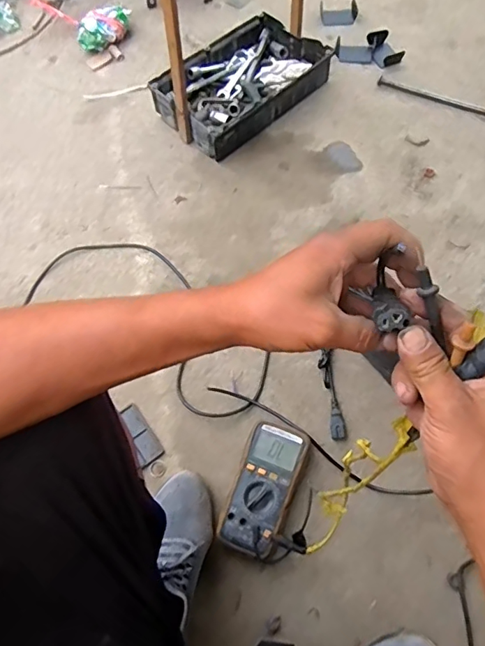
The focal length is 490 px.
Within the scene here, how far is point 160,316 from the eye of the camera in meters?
0.32

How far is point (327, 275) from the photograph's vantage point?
0.32 m

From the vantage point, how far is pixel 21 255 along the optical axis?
91.1cm

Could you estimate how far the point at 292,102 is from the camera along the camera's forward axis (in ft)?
3.33

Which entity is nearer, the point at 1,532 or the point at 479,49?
the point at 1,532

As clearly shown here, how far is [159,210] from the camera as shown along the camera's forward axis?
3.093 feet

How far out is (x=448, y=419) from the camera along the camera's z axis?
293mm

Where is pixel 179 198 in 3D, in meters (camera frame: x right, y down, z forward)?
(-0.122, -0.243, 0.952)

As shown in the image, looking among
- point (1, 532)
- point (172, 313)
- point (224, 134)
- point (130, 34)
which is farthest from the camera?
point (130, 34)

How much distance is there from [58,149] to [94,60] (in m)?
0.27

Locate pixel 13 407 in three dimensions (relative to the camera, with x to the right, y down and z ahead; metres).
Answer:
(-0.142, 0.052, 0.313)

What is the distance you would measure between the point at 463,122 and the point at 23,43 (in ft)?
3.40

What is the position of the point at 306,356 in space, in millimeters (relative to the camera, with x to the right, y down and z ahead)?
(106, 55, 813)

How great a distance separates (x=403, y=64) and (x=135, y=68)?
1.999 ft

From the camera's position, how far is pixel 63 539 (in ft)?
1.21

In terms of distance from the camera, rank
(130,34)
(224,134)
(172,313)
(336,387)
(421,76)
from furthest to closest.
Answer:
1. (130,34)
2. (421,76)
3. (224,134)
4. (336,387)
5. (172,313)

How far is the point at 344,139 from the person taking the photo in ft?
3.25

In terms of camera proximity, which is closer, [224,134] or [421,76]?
[224,134]

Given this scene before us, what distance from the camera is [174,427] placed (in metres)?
0.78

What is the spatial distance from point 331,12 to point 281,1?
0.496 feet

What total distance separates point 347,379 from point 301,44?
73.3 centimetres

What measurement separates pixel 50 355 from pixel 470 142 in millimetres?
960

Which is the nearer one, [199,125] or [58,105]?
[199,125]
